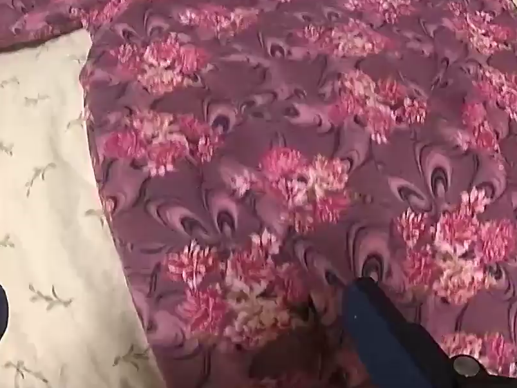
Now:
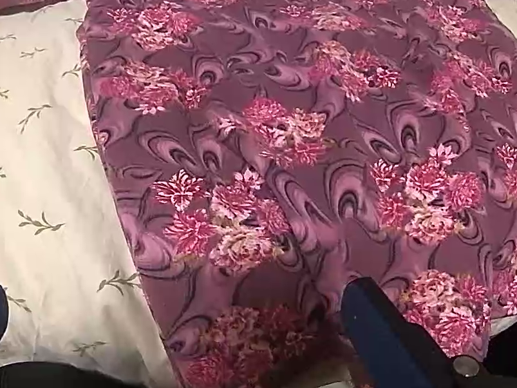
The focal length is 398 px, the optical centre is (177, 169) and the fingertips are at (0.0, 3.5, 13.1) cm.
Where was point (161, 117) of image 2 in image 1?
[171, 178]
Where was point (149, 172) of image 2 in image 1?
[158, 245]
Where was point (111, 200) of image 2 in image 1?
[121, 274]
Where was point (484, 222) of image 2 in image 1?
[516, 274]
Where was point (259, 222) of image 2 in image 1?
[277, 292]
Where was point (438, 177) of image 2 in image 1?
[470, 226]
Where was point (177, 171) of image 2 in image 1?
[188, 243]
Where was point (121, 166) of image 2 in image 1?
[129, 240]
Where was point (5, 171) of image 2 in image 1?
[13, 239]
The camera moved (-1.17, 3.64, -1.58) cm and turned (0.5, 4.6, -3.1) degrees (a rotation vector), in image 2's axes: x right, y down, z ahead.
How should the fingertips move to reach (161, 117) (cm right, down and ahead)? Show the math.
Same point in image 1: (171, 178)
Lens distortion: small
Corrected for the turn = (171, 178) rotated by (-0.5, -4.6, 3.1) degrees = (138, 180)
Shift in y = 180 - 117 = 63 px
Pixels from centre = 180 - 169 = 11 px
Depth = (focal length × move down - pixels from centre × move ahead) / shift = (398 × 3.64 - 11 × (-1.58)) / 63 = (1448.72 - (-17.38)) / 63 = 1466.1 / 63 = 23.3 cm
Right of the camera = (x - centre x) × depth / focal length = (161 - 177) × 23.3 / 398 = -0.9 cm
Down from the camera = (y - centre y) × depth / focal length = (117 - 169) × 23.3 / 398 = -3.0 cm
Offset = (right, down, depth) - fingertips = (-0.9, -3.0, 23.3) - (0.0, 3.5, 13.1) = (-0.9, -6.5, 10.2) cm
Between the fingers? no
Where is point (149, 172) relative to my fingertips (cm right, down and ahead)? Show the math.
Same point in image 1: (158, 245)
Lens distortion: small
Corrected for the turn = (158, 245) rotated by (-0.5, -4.6, 3.1) degrees = (122, 247)
Shift in y = 247 - 172 = 75 px
Pixels from centre = 247 - 169 = 78 px
Depth = (focal length × move down - pixels from centre × move ahead) / shift = (398 × 3.64 - 78 × (-1.58)) / 75 = (1448.72 - (-123.24)) / 75 = 1571.96 / 75 = 21.0 cm
Right of the camera = (x - centre x) × depth / focal length = (149 - 177) × 21.0 / 398 = -1.5 cm
Down from the camera = (y - centre y) × depth / focal length = (172 - 169) × 21.0 / 398 = 0.2 cm
Offset = (right, down, depth) - fingertips = (-1.5, 0.2, 21.0) - (0.0, 3.5, 13.1) = (-1.5, -3.3, 7.9) cm
Between the fingers? no
